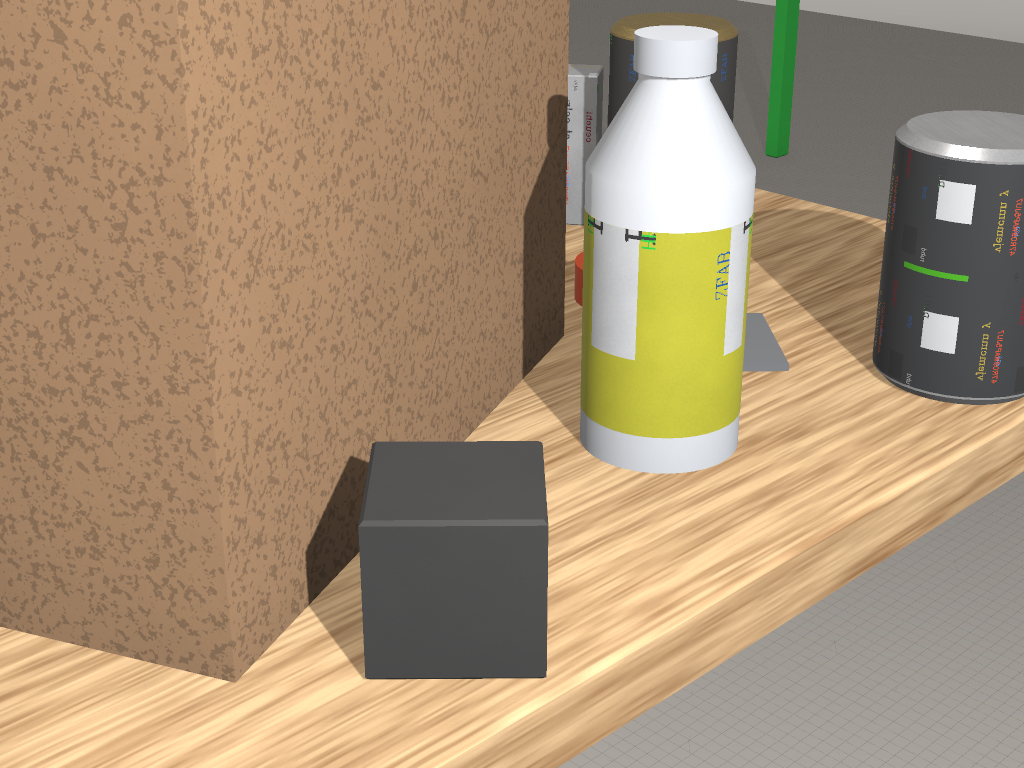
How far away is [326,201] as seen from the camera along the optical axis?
0.46 meters

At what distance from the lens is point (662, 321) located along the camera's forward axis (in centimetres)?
55.2

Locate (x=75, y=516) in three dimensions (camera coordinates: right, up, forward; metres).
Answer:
(-0.130, -0.039, 0.448)

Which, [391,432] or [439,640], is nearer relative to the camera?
[439,640]

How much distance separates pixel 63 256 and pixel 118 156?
37 mm

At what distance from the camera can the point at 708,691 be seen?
163.5 centimetres

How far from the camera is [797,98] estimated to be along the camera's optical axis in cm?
423.7

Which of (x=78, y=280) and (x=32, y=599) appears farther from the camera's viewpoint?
(x=32, y=599)

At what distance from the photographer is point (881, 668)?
1675 mm

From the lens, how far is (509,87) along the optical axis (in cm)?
59.3

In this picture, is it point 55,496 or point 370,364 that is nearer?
point 55,496

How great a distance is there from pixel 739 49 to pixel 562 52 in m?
4.39

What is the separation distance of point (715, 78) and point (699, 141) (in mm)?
241

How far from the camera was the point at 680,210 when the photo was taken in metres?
0.54

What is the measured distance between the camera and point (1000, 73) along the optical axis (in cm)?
454.4

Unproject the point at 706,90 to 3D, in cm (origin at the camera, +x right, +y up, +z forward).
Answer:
(7.0, 10.5, 54.0)

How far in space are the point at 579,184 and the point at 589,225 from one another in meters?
0.30

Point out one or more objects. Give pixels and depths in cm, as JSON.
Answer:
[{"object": "bottle", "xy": [666, 266], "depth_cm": 54.3}, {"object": "can", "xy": [954, 259], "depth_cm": 61.0}]
